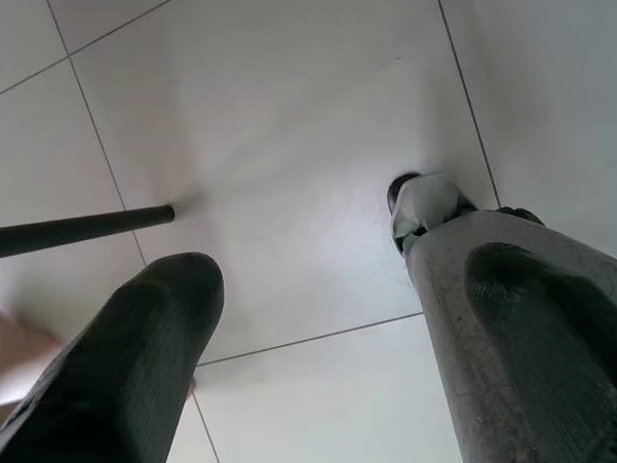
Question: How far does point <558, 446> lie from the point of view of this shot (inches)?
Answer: 2.8 inches

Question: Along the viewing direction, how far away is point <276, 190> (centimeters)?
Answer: 61.6 centimeters

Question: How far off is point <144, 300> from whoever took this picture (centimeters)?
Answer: 7.0 centimeters

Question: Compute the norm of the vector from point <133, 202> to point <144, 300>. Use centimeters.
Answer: 66.2 centimeters

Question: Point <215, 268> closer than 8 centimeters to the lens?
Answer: No

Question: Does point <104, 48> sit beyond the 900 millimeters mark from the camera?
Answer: No

